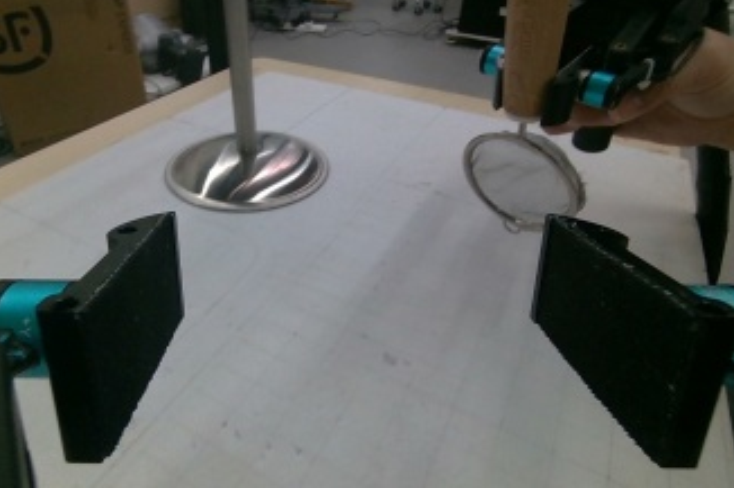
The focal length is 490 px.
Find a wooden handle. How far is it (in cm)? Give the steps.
Pixel: (536, 46)
Edges: (507, 29), (561, 36)
Apparent size = sqrt((561 - 507)**2 + (36 - 29)**2) = 54 px
Real size ~ 2.1 cm
Distance = focal length * real size / apparent size = 490 * 2.1 / 54 = 19.1 cm
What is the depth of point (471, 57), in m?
2.85
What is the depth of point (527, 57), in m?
0.21
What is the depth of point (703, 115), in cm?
30.5
